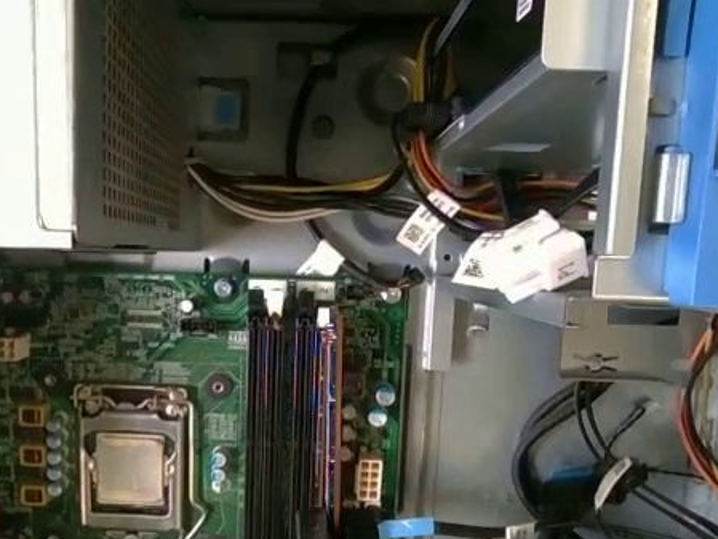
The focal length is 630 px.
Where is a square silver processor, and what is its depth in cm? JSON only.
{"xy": [130, 475], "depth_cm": 28.0}
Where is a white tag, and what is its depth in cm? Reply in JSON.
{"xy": [325, 259], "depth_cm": 27.2}
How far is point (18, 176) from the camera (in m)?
0.13
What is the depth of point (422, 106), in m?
0.20
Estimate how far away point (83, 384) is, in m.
0.28
